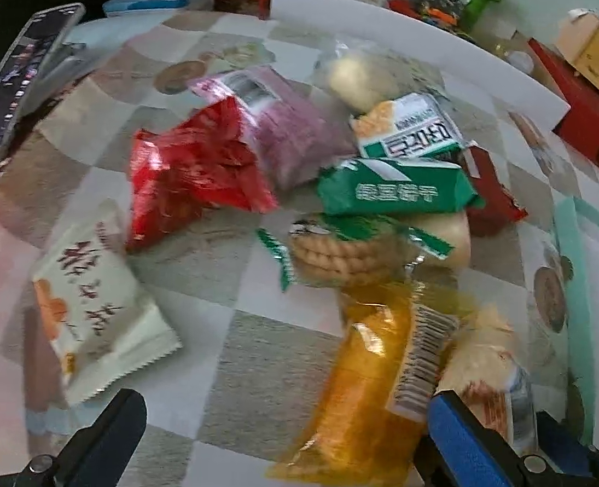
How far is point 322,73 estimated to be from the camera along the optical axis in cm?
22.3

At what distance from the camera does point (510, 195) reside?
22.6 centimetres

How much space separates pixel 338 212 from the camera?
0.17 metres

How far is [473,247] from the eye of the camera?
0.683ft

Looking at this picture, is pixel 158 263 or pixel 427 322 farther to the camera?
pixel 158 263

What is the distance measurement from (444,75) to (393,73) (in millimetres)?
157

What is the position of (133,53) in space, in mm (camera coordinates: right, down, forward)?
(-145, -181, 245)

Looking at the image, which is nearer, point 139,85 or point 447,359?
point 447,359

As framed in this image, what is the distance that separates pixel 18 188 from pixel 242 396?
182 mm

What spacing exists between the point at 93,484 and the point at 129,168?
187 millimetres

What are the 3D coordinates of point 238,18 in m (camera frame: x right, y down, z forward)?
(-0.063, -0.259, 0.315)

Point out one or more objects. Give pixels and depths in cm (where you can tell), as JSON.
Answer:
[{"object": "biscuit roll", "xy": [341, 255], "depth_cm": 14.1}, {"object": "white packet", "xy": [95, 315], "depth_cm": 13.4}, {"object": "white board", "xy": [412, 47], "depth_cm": 34.6}, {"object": "phone", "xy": [24, 74]}, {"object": "green pack", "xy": [396, 189], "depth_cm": 16.0}, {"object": "yellow bag", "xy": [358, 403], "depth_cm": 11.3}]

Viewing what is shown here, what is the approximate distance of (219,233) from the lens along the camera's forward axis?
18.1cm

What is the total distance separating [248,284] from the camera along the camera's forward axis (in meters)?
0.17

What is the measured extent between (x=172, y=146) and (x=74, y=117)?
12.4 centimetres

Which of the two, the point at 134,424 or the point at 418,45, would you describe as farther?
the point at 418,45

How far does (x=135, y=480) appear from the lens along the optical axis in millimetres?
112

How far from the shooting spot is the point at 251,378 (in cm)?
14.7
